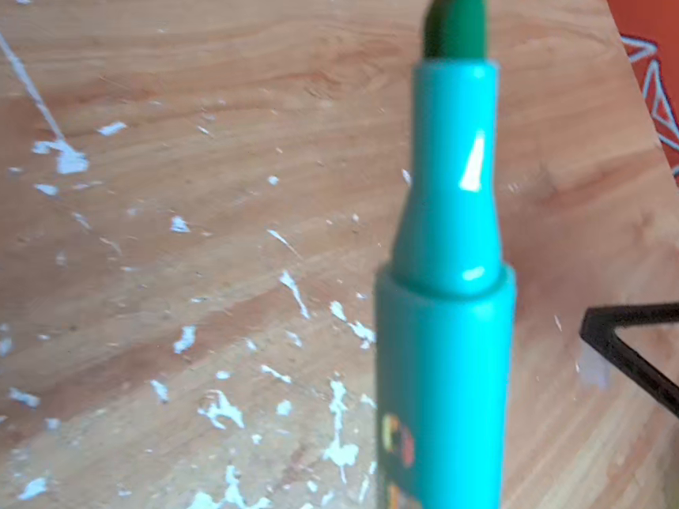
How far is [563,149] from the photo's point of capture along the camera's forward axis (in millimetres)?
417

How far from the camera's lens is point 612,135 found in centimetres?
47.4

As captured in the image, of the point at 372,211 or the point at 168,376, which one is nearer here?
the point at 168,376

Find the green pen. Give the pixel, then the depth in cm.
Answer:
(452,341), 5.3 cm

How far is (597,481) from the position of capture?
335mm

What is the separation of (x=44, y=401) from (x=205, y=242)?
0.261 ft

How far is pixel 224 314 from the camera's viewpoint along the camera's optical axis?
0.233m

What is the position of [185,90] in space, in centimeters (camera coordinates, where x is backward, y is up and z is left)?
(-25.1, 6.7, 6.5)

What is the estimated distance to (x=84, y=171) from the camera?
0.721 ft

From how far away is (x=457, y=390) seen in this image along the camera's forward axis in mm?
54

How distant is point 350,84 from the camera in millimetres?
307

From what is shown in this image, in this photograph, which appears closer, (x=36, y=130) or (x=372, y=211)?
(x=36, y=130)

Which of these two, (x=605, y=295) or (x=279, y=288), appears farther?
(x=605, y=295)

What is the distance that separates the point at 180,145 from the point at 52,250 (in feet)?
0.214

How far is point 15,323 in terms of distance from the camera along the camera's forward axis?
195 mm

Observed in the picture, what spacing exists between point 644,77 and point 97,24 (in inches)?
23.97

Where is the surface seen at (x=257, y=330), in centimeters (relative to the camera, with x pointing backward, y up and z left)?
(-23.8, -3.1, 3.4)

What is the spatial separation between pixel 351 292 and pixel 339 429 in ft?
0.205
